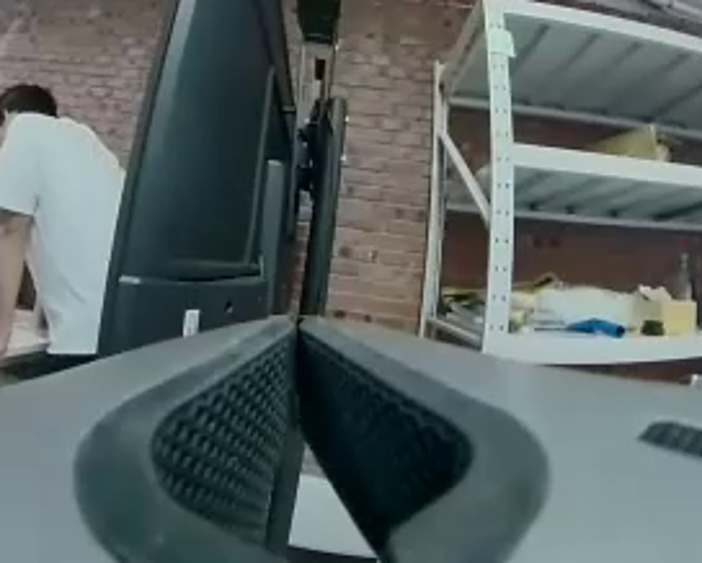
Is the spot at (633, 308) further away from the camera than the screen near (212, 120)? yes
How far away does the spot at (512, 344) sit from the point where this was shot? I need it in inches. 34.3 in
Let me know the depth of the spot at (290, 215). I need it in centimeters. 75.2 cm
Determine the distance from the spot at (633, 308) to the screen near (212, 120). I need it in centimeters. 122.2 cm
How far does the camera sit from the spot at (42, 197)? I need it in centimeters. 75.2 cm
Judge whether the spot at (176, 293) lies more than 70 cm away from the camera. no
